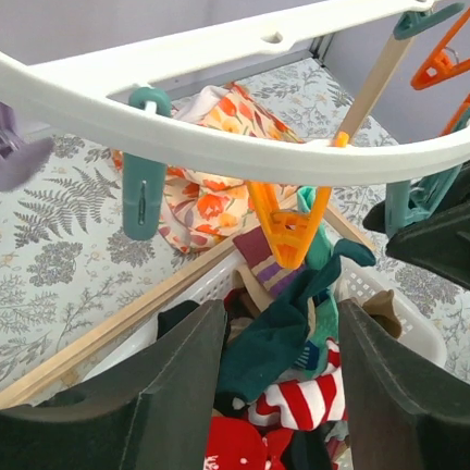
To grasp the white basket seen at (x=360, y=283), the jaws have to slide right.
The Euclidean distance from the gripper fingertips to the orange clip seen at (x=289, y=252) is 4.1 centimetres.
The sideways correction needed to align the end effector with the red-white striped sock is 1.0 centimetres right.
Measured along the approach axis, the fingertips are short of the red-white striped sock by 6.6 centimetres.
